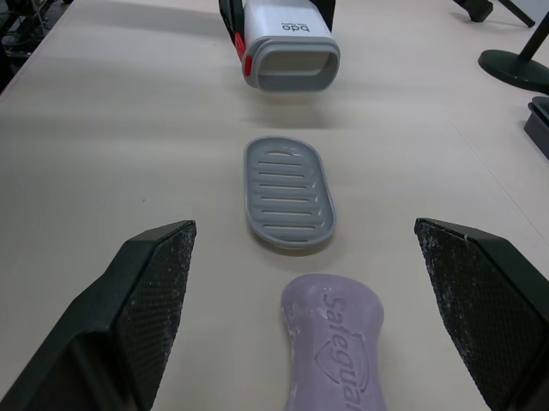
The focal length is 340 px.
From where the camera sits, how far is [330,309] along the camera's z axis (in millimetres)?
156

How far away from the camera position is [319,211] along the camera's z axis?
22.8 centimetres

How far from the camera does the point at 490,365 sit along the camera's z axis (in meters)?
0.069

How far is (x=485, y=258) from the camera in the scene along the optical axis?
0.231 feet

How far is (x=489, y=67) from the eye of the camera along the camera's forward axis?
0.481m

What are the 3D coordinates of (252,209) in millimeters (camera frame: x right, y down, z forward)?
(-16, 2, 221)

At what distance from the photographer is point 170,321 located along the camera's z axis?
0.081m

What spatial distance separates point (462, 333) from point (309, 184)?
0.175 meters

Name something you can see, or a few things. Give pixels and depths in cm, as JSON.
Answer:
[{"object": "soap bar", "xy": [332, 342], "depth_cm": 14.6}]

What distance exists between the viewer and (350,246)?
0.725 ft

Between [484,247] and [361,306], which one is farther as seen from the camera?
[361,306]

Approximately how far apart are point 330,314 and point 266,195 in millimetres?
101

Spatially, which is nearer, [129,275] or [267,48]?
[129,275]

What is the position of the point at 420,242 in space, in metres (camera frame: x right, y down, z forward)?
(0.045, 0.011, 0.104)

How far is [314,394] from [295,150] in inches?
7.29

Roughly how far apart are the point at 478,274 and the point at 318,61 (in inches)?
9.25

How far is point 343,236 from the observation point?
226 mm

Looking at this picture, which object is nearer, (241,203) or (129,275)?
(129,275)
